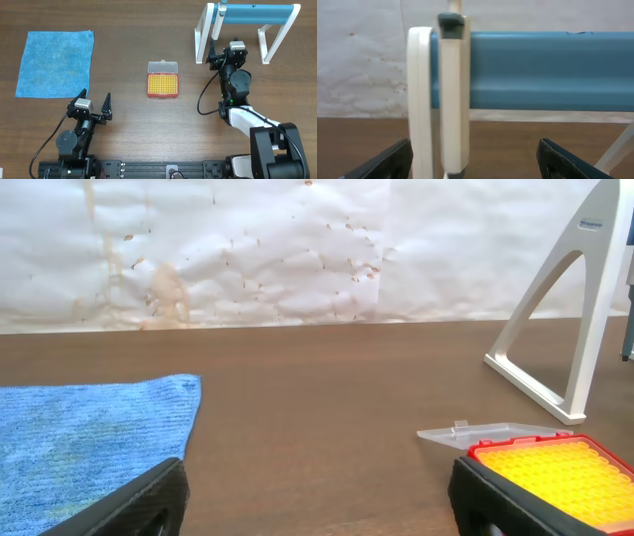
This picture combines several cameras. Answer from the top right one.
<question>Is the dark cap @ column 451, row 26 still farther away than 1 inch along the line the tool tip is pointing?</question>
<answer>Yep</answer>
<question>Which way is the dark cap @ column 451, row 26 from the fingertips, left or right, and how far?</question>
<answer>19 millimeters to the left</answer>
